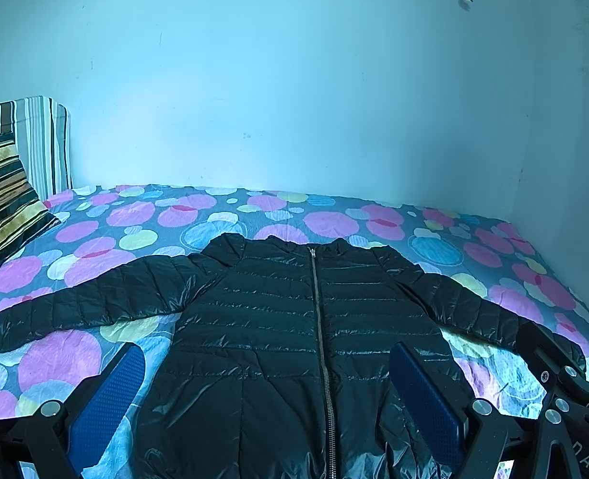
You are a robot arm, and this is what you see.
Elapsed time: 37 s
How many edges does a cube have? A cube has 12 edges.
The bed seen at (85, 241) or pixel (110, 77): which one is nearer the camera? The bed seen at (85, 241).
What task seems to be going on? The robot seems to be about to fold the jacket laid out in front of it.
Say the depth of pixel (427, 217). Approximately 93.9cm.
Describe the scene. A dark, shiny quilted jacket lies spread out with its sleeves stretched to both sides on a cover patterned with colorful circles. Striped fabric items sit at the left, and a plain pale blue wall is behind. Black gripper parts with blue pads show at the bottom of the view.
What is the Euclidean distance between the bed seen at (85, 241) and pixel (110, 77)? Approximately 66.3cm.
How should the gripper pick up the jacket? Pinch the fabric gently, avoiding the zipper.
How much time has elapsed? 37 seconds have elapsed.
